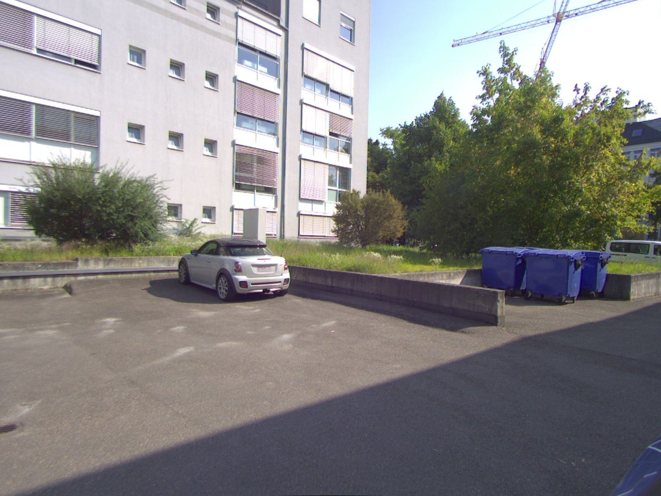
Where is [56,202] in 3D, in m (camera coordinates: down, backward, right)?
(-1.23, -11.50, -7.67)

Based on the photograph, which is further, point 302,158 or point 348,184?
point 348,184

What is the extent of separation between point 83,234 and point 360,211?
40.0 ft

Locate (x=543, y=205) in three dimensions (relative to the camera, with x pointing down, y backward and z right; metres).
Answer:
(-1.58, -15.89, 8.30)

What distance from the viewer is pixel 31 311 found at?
7.66 meters

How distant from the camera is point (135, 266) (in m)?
11.8

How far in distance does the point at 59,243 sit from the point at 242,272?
6405 millimetres

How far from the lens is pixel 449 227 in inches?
660

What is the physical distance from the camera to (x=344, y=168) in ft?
94.9

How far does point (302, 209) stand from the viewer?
23424 millimetres

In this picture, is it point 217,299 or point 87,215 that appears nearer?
point 217,299

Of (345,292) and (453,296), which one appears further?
(345,292)

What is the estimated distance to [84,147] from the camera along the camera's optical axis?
15.8 metres

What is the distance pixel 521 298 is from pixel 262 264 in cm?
686

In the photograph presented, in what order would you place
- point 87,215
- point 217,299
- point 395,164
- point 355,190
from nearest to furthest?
1. point 217,299
2. point 87,215
3. point 355,190
4. point 395,164

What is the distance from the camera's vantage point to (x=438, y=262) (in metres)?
13.3

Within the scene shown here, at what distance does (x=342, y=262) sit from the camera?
35.7ft

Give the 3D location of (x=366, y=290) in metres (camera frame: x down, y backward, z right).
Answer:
(0.94, -9.35, 0.81)

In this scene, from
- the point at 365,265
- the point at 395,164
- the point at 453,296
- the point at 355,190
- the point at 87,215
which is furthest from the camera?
the point at 395,164

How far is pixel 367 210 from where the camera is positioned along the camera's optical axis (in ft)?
68.5

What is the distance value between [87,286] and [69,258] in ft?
5.23

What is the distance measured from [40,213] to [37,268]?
1965 millimetres

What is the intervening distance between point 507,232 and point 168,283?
12398mm
